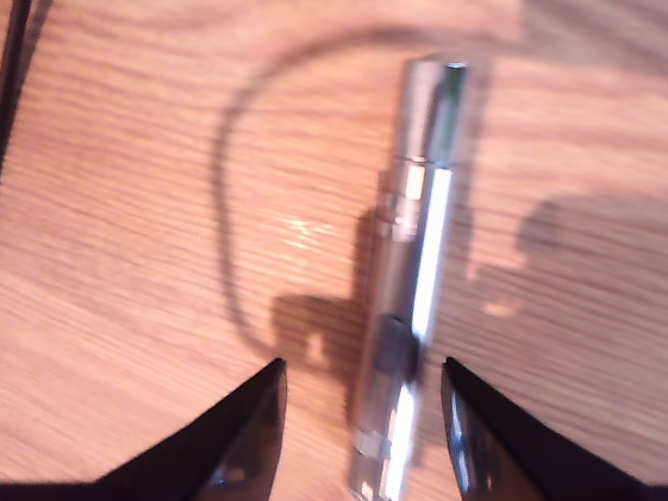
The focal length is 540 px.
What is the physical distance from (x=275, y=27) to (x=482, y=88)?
0.053 metres

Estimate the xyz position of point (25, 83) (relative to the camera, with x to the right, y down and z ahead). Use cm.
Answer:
(-8.6, -4.7, 15.7)

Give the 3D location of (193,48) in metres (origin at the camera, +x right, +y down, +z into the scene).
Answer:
(-0.036, -0.052, 0.142)

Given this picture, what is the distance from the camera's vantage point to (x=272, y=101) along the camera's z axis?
14.0cm

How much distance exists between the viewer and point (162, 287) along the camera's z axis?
158mm

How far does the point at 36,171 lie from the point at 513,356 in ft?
0.470

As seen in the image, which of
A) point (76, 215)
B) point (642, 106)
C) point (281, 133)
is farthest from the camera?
point (76, 215)

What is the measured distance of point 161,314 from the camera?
0.160 metres

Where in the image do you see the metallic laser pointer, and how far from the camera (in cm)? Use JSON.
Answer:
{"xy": [405, 283], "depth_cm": 12.8}

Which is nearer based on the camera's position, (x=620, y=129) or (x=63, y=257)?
(x=620, y=129)

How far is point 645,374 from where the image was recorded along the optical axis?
0.424 feet

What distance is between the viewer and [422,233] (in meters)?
0.124

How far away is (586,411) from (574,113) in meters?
0.073

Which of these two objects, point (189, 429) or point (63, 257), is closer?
point (189, 429)

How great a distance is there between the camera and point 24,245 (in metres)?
0.168

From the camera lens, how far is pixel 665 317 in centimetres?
12.6

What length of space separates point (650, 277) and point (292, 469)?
110 millimetres

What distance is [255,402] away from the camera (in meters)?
0.105
